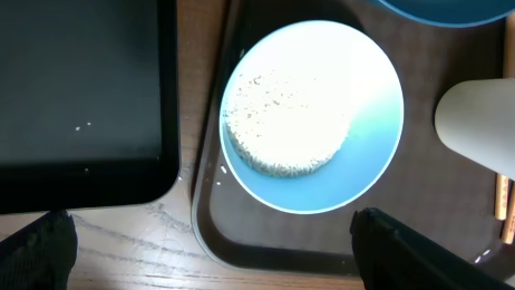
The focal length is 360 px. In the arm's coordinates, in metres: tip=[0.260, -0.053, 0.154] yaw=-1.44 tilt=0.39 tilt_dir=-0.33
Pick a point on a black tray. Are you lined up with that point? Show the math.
Black tray: pixel (16, 100)
Going straight down, the gripper lands at: (169, 126)
Error right in the picture ~ -0.101 m
Error up in the picture ~ 0.016 m
Picture right, in the arm's axes = (cos(yaw), sin(yaw)) = (cos(-1.44), sin(-1.44)) = (0.130, -0.991)
Picture up, in the arm's axes = (-sin(yaw), cos(yaw)) = (0.991, 0.130)
Move = error right * picture right + error up * picture up = -0.101 * (0.130, -0.991) + 0.016 * (0.991, 0.130) = (0.003, 0.102) m
Target = tip + move = (0.260, -0.053) + (0.003, 0.102) = (0.263, 0.049) m
Distance to move = sqrt(0.003**2 + 0.102**2) = 0.102 m
Lined up (within 0.02 m)? 0.102 >= 0.02, so no
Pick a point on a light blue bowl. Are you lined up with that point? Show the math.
Light blue bowl: pixel (316, 193)
Going straight down, the gripper lands at: (169, 126)
Error right in the picture ~ 0.099 m
Error up in the picture ~ -0.046 m
Picture right, in the arm's axes = (cos(yaw), sin(yaw)) = (cos(-1.44), sin(-1.44)) = (0.130, -0.991)
Picture up, in the arm's axes = (-sin(yaw), cos(yaw)) = (0.991, 0.130)
Move = error right * picture right + error up * picture up = 0.099 * (0.130, -0.991) + (-0.046) * (0.991, 0.130) = (-0.033, -0.104) m
Target = tip + move = (0.260, -0.053) + (-0.033, -0.104) = (0.227, -0.157) m
Distance to move = sqrt((-0.033)**2 + (-0.104)**2) = 0.109 m
Lined up (within 0.02 m)? 0.109 >= 0.02, so no
